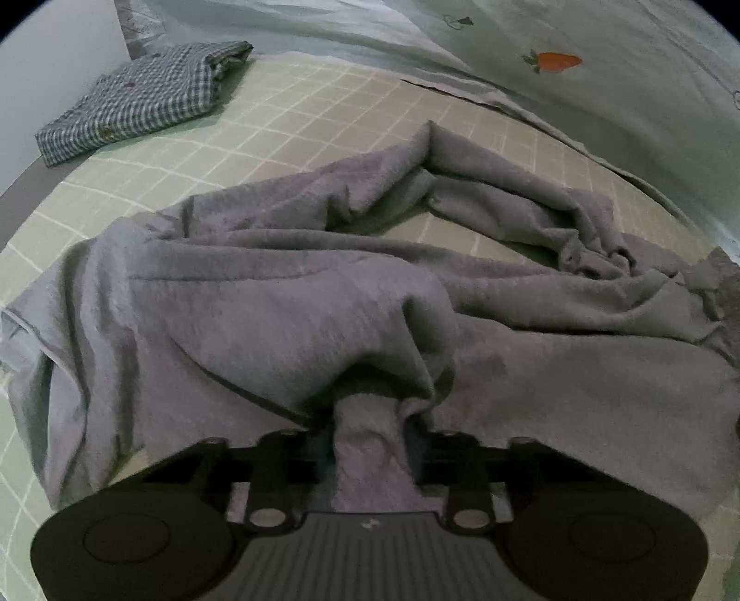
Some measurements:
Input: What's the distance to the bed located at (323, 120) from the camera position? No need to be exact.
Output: 0.31 metres
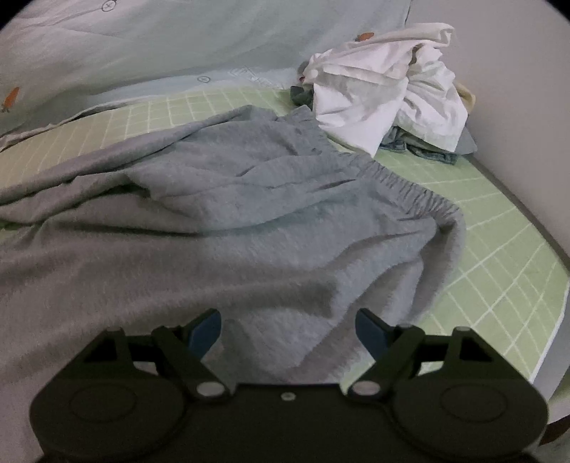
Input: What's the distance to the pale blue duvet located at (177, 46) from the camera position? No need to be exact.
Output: 0.39 metres
